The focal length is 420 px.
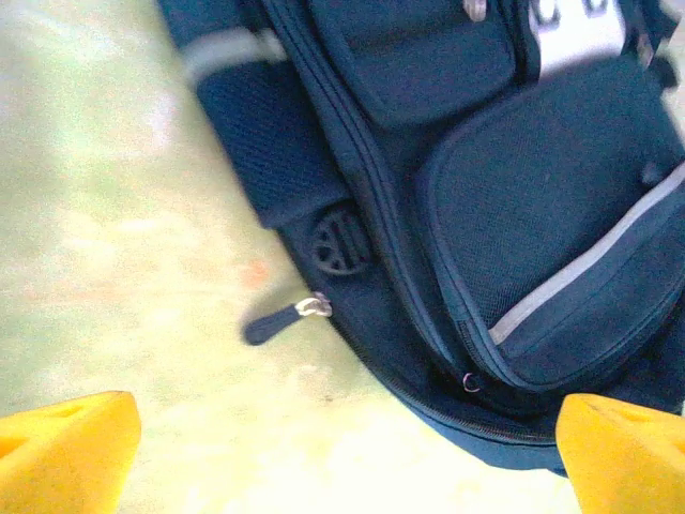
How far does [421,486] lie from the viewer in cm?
25.3

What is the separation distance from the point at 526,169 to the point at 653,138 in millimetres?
138

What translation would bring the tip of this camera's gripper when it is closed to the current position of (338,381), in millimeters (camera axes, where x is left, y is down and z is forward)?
(3, 39, 137)

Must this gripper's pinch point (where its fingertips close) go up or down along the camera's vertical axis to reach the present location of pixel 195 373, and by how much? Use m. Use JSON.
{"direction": "down", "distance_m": 0.025}

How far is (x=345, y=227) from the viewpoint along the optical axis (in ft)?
0.682

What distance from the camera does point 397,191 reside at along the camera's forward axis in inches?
8.07

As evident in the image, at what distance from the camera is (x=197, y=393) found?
7.69 inches

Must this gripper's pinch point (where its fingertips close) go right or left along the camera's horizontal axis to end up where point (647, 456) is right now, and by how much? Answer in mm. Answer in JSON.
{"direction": "right", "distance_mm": 48}

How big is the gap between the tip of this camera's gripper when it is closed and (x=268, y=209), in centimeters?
11.9

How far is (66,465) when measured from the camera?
0.072 m

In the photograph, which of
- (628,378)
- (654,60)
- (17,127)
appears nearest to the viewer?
(17,127)

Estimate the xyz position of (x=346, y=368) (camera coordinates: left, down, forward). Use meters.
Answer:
(-0.002, 0.063, 0.235)

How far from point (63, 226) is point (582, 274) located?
0.270 m

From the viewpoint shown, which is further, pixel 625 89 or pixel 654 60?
pixel 654 60

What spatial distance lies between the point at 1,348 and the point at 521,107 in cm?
27.3

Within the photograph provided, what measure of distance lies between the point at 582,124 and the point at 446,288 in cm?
14.9

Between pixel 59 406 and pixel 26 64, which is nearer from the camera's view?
pixel 59 406

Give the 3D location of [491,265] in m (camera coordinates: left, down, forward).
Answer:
(-0.077, 0.004, 0.217)

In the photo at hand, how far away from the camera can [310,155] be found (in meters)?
0.199

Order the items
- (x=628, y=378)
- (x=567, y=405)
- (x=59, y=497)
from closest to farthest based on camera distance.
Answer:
(x=59, y=497), (x=567, y=405), (x=628, y=378)

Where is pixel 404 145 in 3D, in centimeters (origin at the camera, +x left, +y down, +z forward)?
(-3.1, -5.5, 20.9)

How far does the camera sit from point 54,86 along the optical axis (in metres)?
0.178

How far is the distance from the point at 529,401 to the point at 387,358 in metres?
0.090

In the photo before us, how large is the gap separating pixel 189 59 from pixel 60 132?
0.208 ft

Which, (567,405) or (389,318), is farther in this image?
(389,318)

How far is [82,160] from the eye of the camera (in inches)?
7.12

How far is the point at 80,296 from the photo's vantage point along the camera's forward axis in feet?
0.578
